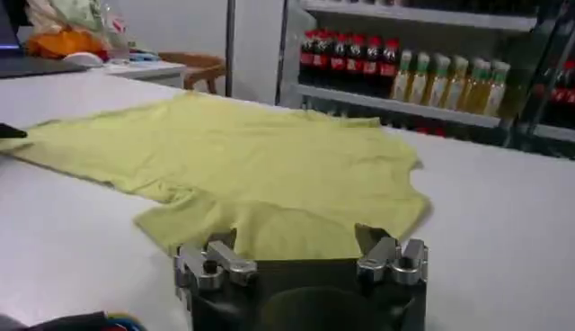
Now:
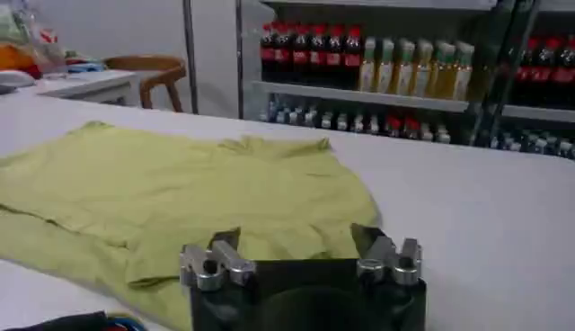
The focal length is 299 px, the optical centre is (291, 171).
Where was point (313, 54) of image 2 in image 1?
[350, 62]
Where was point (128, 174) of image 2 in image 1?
[202, 139]
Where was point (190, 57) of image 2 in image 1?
[228, 58]
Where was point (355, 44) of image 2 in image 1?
[391, 55]
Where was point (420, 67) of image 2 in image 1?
[454, 81]
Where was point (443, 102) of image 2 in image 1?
[474, 117]
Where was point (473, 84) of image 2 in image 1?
[506, 102]
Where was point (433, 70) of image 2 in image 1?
[467, 85]
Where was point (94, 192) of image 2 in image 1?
[179, 149]
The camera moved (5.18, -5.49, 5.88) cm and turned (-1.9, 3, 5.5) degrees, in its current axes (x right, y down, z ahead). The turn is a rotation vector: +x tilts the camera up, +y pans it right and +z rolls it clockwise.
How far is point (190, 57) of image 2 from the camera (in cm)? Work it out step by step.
Same point in image 1: (228, 58)
Lens distortion: small
Without the rotation = (228, 58) rotated by (1.9, -3, -5.5) degrees = (199, 52)
Parallax in x = 199 - 190 = 9 px, too small to triangulate
Depth ≈ 195.2 cm
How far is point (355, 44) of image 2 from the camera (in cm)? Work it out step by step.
Same point in image 1: (391, 55)
Lens distortion: small
Without the rotation = (391, 55) rotated by (1.9, -3, -5.5) degrees = (363, 37)
Parallax in x = 363 - 355 = 8 px, too small to triangulate
Depth ≈ 118.4 cm
